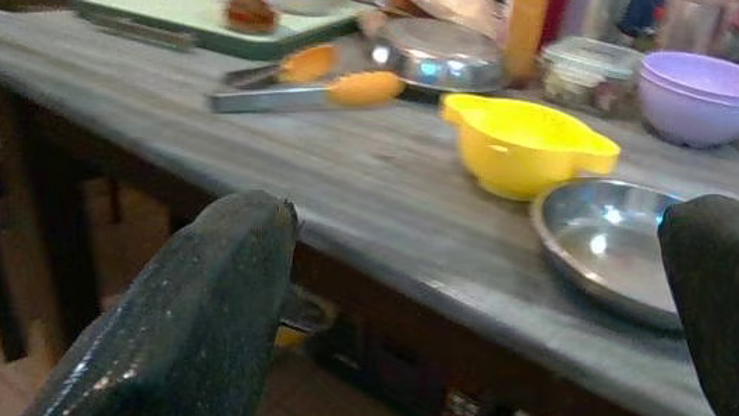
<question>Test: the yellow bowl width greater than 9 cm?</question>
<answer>Yep.</answer>
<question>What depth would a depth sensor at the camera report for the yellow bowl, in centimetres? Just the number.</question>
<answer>40.8</answer>
